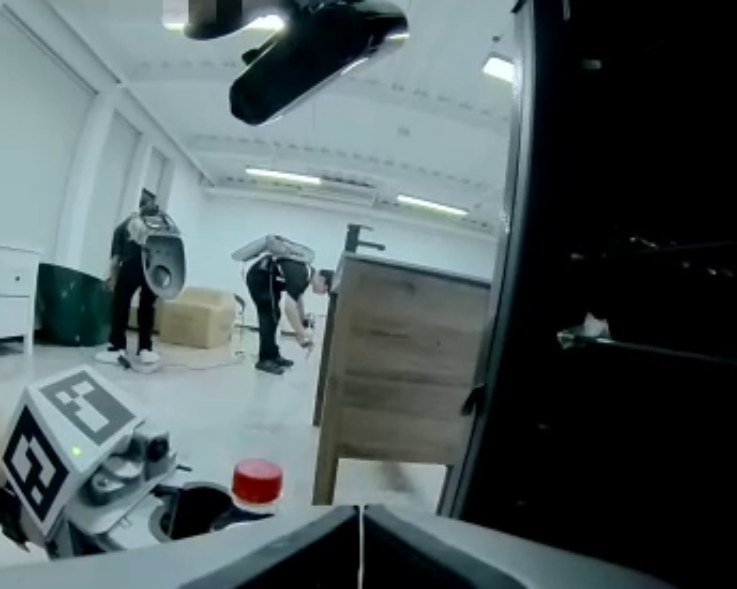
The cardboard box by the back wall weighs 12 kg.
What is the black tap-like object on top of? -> The wooden piece of furniture
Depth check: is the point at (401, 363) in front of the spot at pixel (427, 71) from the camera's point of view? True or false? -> True
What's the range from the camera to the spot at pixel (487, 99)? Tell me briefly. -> Close to 3.24 m.
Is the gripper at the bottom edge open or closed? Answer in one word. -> Closed
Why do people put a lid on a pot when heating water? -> A lid keeps the heat in, so the water boils faster.
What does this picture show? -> It shows a tilted wide-angle view of a bright white room with two people, a wooden piece of furniture, a cardboard box and a device with black-and-white square markers in the foreground.
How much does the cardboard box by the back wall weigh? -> The cardboard box weighs 12 kg.
